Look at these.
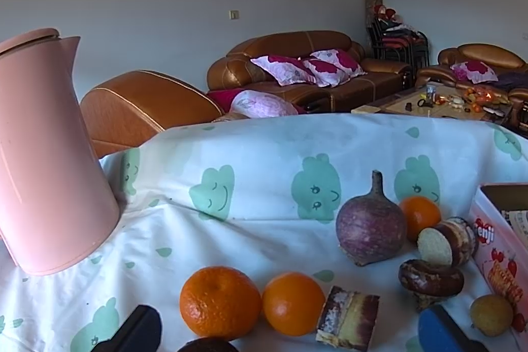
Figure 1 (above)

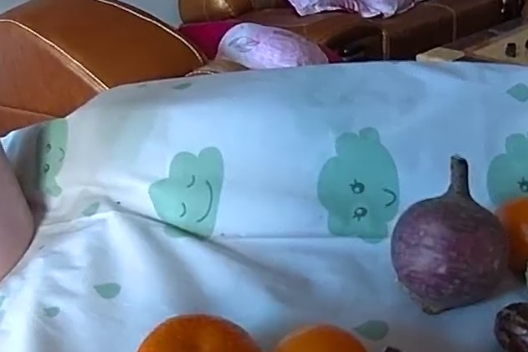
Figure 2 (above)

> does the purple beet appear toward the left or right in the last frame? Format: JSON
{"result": "right"}
